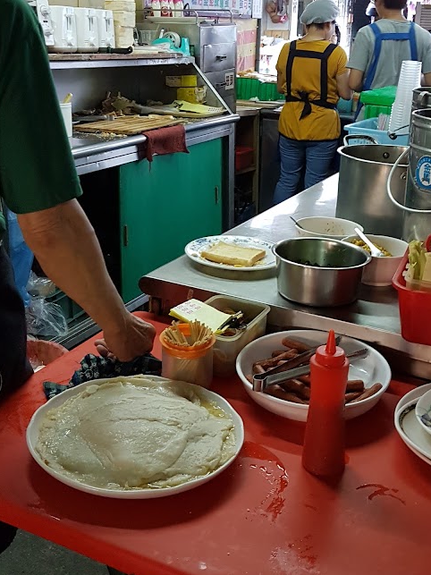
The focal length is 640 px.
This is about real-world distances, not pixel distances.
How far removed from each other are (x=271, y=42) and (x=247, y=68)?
1486 mm

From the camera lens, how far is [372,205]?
2.16m

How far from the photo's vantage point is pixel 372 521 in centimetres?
112

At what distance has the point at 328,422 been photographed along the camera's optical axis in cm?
117

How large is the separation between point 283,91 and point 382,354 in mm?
4112

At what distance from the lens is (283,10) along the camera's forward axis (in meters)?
8.36

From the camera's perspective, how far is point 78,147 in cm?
340

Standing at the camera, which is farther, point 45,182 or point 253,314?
point 253,314

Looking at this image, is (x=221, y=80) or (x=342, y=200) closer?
(x=342, y=200)

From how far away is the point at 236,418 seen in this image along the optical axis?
133 centimetres

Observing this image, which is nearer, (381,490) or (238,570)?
(238,570)

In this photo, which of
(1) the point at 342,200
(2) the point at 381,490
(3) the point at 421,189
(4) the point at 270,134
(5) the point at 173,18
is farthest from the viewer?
(4) the point at 270,134

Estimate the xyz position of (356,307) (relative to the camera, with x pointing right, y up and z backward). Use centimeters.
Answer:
(37, -5, -167)

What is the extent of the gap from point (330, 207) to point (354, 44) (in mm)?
2457

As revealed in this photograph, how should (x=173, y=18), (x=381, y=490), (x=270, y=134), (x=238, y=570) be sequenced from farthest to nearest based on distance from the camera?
(x=270, y=134) → (x=173, y=18) → (x=381, y=490) → (x=238, y=570)

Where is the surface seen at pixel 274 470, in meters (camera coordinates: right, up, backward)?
(0.11, -0.34, -1.24)

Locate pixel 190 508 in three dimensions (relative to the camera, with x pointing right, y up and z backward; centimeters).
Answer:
(-4, -38, -114)

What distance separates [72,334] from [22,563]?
1.44m

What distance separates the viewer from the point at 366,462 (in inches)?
49.9

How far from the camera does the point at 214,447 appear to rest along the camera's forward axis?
1242 millimetres

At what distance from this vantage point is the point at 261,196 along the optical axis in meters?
6.35

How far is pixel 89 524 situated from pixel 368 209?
146cm

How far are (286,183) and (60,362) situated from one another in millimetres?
4184
